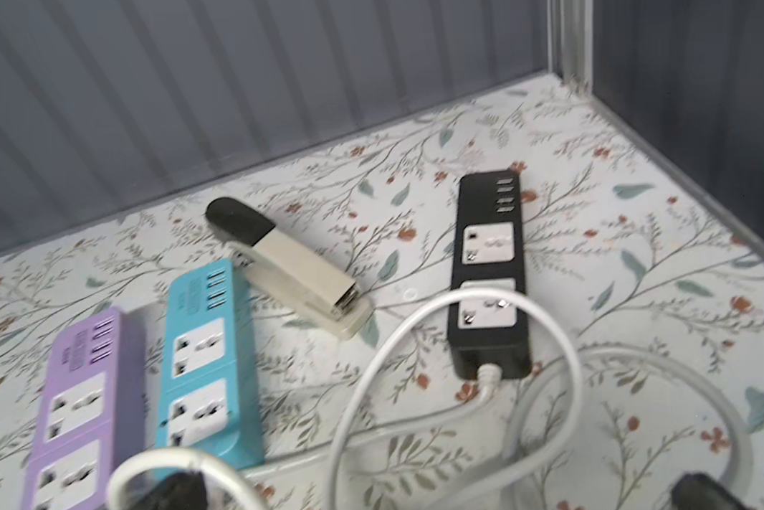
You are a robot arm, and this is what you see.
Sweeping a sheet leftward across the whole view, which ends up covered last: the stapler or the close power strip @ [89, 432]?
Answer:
the close power strip
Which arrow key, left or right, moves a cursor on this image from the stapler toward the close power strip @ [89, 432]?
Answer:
left
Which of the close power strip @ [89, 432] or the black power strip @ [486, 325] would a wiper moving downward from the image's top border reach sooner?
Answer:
the black power strip
